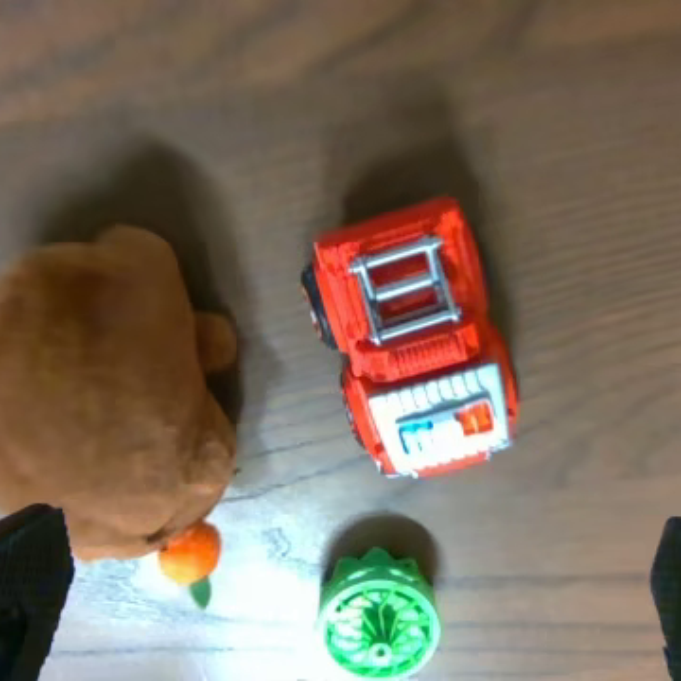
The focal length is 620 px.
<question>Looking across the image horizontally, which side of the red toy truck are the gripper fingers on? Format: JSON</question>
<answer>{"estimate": "left"}</answer>
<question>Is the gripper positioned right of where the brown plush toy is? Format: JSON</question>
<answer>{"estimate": true}</answer>
